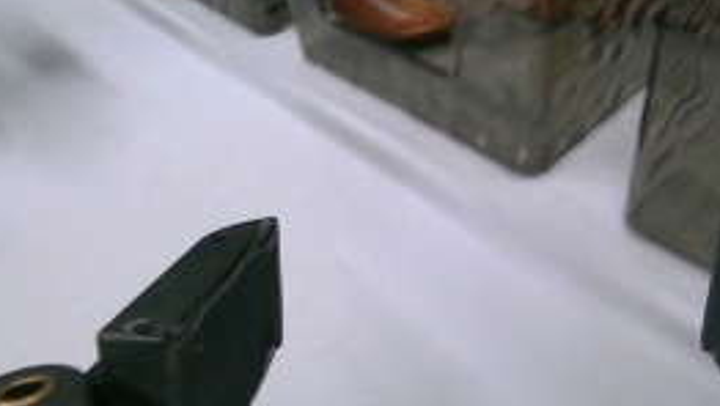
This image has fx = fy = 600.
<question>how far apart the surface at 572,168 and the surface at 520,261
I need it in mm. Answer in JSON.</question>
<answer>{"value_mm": 50}</answer>
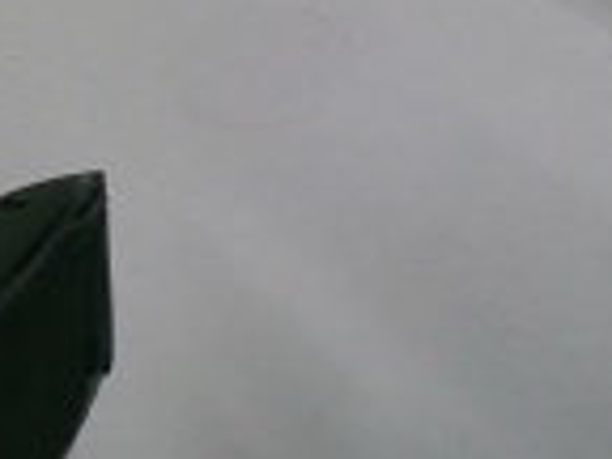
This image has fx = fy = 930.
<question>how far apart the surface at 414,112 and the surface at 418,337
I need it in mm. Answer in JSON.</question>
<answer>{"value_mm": 53}</answer>
